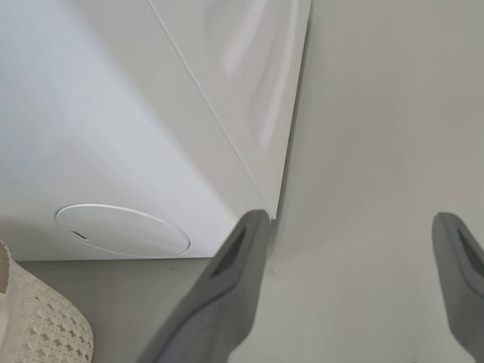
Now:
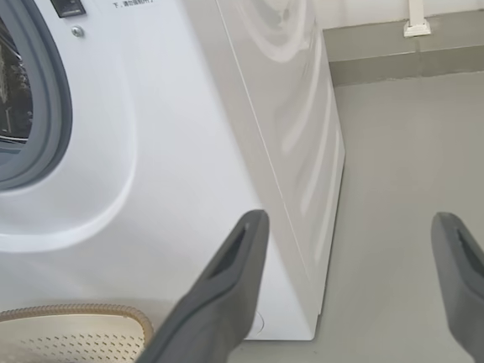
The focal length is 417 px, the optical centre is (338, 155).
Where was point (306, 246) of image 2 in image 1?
[238, 129]
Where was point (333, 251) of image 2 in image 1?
[291, 133]
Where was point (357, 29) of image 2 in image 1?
out of view
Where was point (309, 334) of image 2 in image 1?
hidden
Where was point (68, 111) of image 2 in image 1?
out of view
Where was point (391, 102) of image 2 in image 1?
out of view
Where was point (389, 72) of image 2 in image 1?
out of view
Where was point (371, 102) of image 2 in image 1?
out of view
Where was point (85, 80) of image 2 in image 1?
out of view
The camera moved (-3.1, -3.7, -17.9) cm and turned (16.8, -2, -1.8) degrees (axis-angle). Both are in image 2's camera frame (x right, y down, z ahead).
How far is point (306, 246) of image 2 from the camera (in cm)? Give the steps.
Match in image 1: (238, 129)
Lens distortion: small
Corrected for the turn = (238, 129) rotated by (-16.8, 2, 1.8) degrees = (250, 250)
Shift in x = 250 - 306 = -56 px
Pixels from centre = 250 - 338 = -88 px
Depth = (focal length · move right - pixels from centre · move ahead) / shift = (417 · (-3.1) - (-88) · (-17.9)) / (-56) = (-1292.7 - 1575.2) / (-56) = -2867.9 / (-56) = 51.2 cm
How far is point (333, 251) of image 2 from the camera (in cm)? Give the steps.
Match in image 1: (291, 133)
Lens distortion: small
Corrected for the turn = (291, 133) rotated by (-16.8, 2, 1.8) degrees = (303, 256)
Shift in x = 303 - 333 = -30 px
Pixels from centre = 303 - 338 = -35 px
Depth = (focal length · move right - pixels from centre · move ahead) / shift = (417 · (-3.1) - (-35) · (-17.9)) / (-30) = (-1292.7 - 626.5) / (-30) = -1919.2 / (-30) = 64.0 cm
